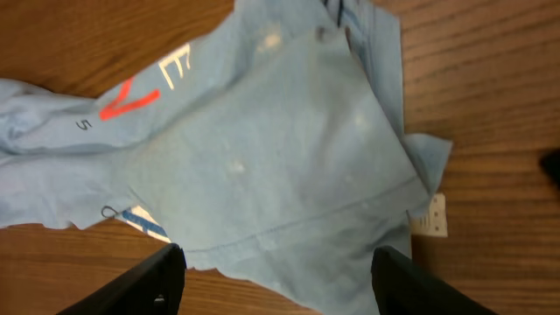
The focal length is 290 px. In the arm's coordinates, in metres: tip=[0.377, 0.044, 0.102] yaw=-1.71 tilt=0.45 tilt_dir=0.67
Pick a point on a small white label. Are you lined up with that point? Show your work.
Small white label: at (429, 226)
Where the gripper would land: (327, 193)
Gap right in the picture ≈ 0.063 m
Gap up in the picture ≈ -0.019 m
Picture right, in the arm's axes = (cos(yaw), sin(yaw)) = (cos(-1.71), sin(-1.71)) = (-0.139, -0.990)
Picture up, in the arm's axes = (-sin(yaw), cos(yaw)) = (0.990, -0.139)
Move = gap right · picture right + gap up · picture up = 0.063 · (-0.139, -0.990) + (-0.019) · (0.990, -0.139) = (-0.028, -0.060) m
Target = tip + move = (0.377, 0.044) + (-0.028, -0.060) = (0.349, -0.016) m
Distance to move = √((-0.028)² + (-0.060)²) = 0.066 m
Lined up (within 0.02 m)? 0.066 ≥ 0.02, so no
